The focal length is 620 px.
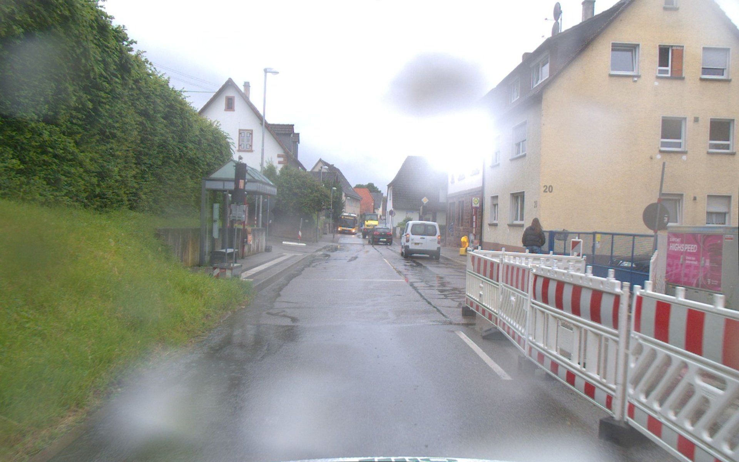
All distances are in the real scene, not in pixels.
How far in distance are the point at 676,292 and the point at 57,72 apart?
11370 mm

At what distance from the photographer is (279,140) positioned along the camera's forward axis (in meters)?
48.1

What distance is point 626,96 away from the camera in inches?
961

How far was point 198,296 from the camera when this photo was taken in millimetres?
10303

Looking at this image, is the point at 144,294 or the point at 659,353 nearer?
the point at 659,353

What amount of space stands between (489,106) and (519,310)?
31.4 m

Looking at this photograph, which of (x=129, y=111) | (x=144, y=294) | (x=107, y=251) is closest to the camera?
(x=144, y=294)

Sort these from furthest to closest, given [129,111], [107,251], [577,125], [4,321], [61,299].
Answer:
[577,125]
[129,111]
[107,251]
[61,299]
[4,321]

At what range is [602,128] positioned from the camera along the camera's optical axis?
937 inches

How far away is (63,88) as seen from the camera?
11969mm

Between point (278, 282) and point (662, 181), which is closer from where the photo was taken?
point (278, 282)

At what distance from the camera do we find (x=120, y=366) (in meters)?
6.02

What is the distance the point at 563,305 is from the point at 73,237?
686 cm

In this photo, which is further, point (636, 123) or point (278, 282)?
point (636, 123)

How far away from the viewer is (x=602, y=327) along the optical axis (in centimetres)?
507

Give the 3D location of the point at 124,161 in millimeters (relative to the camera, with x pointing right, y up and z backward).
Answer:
(-6739, 1689, -16671)

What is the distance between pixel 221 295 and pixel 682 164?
20445mm

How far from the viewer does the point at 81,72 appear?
12.7 m

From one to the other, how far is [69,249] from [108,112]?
700 cm

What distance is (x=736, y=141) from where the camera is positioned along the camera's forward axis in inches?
971

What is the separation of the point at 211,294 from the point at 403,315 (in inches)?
130

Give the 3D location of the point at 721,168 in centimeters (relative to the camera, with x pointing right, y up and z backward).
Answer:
(1371, 221, -2464)

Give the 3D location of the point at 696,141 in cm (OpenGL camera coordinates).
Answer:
(1269, 324, -2456)
